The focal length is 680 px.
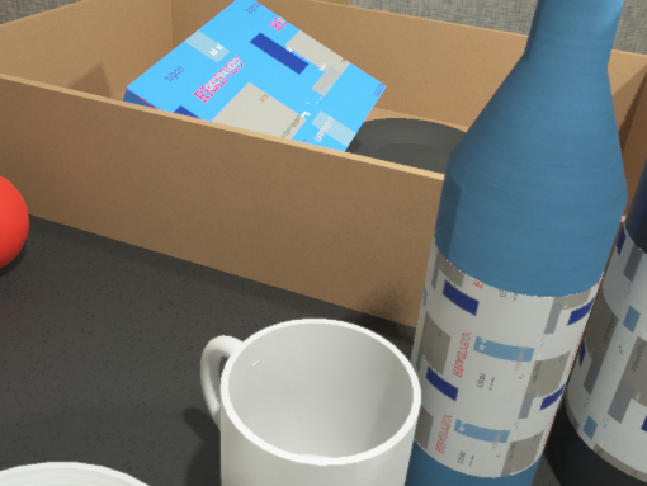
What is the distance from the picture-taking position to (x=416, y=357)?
338 mm

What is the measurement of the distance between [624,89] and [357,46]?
30.7cm

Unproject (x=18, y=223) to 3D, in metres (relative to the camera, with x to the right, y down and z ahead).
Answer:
(-0.218, -0.014, 0.487)

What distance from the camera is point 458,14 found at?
2672 millimetres

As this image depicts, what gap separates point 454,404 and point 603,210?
0.378ft

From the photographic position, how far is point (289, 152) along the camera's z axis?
0.46 meters

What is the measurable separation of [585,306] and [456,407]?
7.6 cm

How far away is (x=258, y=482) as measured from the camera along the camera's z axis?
0.921ft

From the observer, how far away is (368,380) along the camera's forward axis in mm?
343

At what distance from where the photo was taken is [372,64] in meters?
0.82

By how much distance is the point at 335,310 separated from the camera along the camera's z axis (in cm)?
50.1

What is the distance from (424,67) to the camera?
0.80m

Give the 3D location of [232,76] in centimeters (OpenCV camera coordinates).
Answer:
(-7.3, -13.5, 54.5)

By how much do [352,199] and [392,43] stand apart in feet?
1.31
